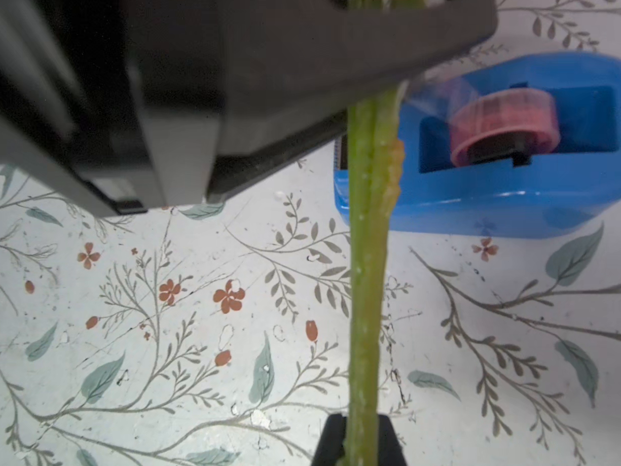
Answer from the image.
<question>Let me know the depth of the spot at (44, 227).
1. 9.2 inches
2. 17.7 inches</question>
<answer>1</answer>
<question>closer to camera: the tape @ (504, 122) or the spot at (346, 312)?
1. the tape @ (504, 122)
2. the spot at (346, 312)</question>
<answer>1</answer>
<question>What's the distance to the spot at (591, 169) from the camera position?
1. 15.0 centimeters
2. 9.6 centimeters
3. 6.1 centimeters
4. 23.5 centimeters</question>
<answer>2</answer>
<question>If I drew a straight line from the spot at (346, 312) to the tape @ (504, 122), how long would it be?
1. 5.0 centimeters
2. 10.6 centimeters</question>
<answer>2</answer>
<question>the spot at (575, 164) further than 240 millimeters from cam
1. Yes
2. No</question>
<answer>2</answer>
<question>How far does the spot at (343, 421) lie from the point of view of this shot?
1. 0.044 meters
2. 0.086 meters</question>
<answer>2</answer>
